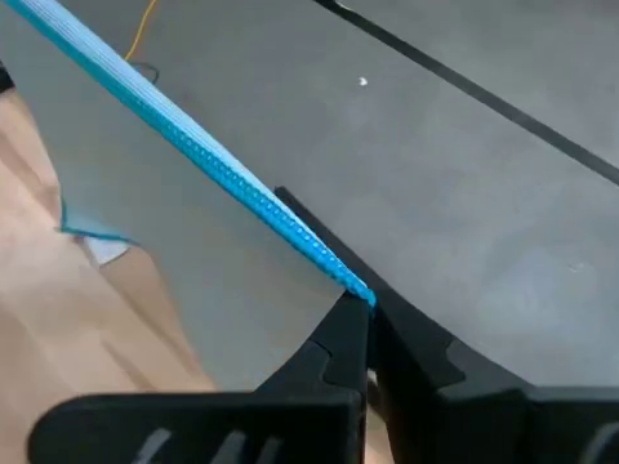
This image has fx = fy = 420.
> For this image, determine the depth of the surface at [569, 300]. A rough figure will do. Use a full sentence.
From the viewpoint of this photo, the surface at [569, 300] is 4 feet away.
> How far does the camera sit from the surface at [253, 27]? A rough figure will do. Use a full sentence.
The z-distance from the camera to the surface at [253, 27] is 6 feet.
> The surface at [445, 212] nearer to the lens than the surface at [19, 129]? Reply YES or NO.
NO.
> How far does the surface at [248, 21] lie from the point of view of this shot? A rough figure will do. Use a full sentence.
The surface at [248, 21] lies at roughly 6 feet from the camera.
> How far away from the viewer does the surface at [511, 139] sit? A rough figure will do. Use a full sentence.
Along the camera's viewing axis, the surface at [511, 139] is 5 feet out.
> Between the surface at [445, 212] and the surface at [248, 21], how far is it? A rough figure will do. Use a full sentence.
From the surface at [248, 21] to the surface at [445, 212] it is 4 feet.
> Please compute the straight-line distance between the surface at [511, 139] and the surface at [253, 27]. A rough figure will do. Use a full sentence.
The actual distance between the surface at [511, 139] and the surface at [253, 27] is close to 4 feet.
